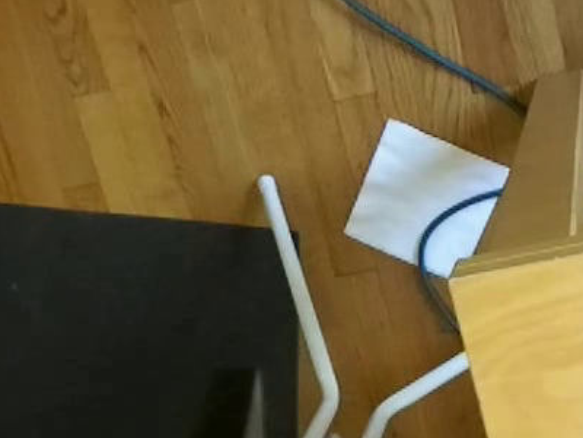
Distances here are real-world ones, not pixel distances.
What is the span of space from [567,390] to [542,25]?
0.772 meters

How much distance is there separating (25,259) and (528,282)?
1.138 metres

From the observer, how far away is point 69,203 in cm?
153.1

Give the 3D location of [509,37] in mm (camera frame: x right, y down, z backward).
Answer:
(261, -216, -1278)

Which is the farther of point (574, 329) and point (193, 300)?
point (193, 300)

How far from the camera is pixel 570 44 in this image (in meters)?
1.260

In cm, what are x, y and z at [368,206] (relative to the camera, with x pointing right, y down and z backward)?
(10.1, -1.6, -139.9)

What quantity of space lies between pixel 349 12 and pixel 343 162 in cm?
19.2

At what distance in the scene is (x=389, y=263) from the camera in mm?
1416

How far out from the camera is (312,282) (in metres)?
1.458

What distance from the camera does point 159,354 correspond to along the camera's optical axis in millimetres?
1572

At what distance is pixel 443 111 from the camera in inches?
52.35

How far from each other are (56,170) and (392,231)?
19.03 inches

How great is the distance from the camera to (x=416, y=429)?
1487 mm

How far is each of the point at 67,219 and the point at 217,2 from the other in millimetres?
391

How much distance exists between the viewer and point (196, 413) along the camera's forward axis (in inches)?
62.47

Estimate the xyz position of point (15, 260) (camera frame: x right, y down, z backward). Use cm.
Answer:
(-40.2, 6.2, -158.8)

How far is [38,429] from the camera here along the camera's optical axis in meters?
1.677

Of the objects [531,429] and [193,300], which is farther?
[193,300]

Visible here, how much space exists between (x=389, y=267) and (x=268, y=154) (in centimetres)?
22.0
